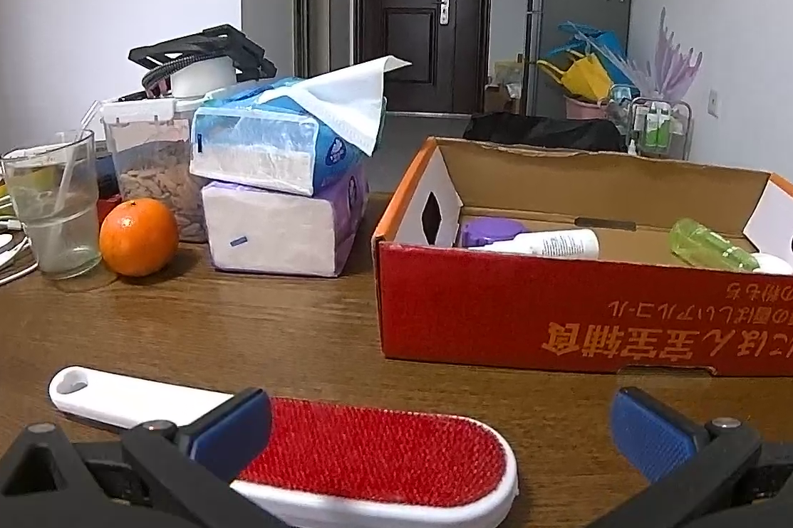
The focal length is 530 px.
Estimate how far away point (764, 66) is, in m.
1.260
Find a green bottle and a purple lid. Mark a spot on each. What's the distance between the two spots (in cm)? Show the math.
Green bottle: at (696, 245), depth ~ 38.5 cm
Purple lid: at (482, 232), depth ~ 40.1 cm
Gap in the image plane ~ 16.9 cm
Depth gap = 40.1 - 38.5 = 1.6 cm
Straight-line distance = sqrt(gap in the image plane**2 + depth gap**2) = sqrt(16.9**2 + 1.6**2) = 17.0 cm
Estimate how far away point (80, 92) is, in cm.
241.0
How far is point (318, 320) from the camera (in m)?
0.321
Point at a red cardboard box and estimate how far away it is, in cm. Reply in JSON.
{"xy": [637, 305], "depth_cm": 25.5}
